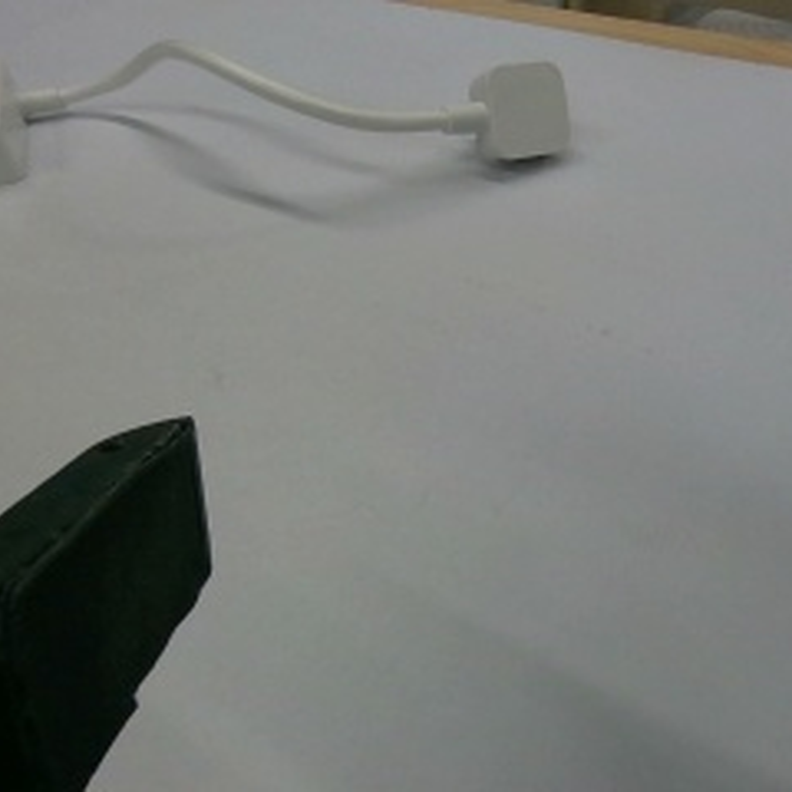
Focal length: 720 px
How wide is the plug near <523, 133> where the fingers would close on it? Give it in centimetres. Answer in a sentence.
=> The span of the plug near <523, 133> from edge to edge is 3.2 centimetres.
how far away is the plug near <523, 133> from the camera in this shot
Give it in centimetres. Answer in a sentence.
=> The photo places the plug near <523, 133> at a depth of 28.5 centimetres.
